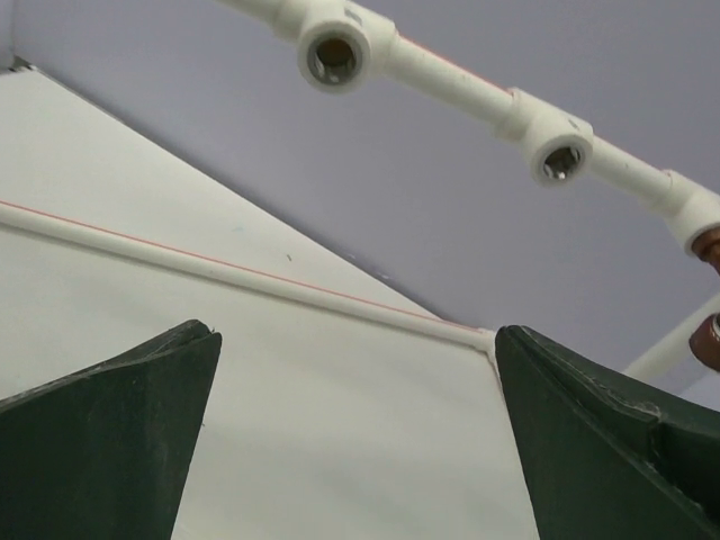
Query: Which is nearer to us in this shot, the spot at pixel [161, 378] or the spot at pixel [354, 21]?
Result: the spot at pixel [161, 378]
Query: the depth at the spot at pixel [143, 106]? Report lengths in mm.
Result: approx. 780 millimeters
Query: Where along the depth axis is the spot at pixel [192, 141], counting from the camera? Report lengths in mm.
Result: approx. 779 millimeters
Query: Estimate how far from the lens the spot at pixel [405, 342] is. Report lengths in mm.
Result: approx. 695 millimeters
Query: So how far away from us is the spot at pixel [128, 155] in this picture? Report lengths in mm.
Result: approx. 732 millimeters
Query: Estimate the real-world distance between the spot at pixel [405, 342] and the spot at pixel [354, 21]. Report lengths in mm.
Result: approx. 516 millimeters
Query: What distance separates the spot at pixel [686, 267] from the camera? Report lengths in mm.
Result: approx. 616 millimeters
